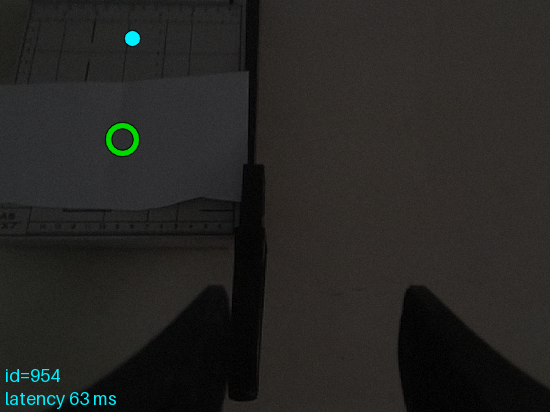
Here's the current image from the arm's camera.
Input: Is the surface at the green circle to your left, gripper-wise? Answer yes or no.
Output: yes
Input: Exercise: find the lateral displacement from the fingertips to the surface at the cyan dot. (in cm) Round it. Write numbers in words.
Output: left fourteen centimetres
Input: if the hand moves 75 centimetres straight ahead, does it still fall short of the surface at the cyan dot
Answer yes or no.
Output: no
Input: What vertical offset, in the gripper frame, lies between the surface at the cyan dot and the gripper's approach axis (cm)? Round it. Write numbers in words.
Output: up five centimetres
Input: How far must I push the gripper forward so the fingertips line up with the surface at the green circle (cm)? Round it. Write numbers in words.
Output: twenty-six centimetres
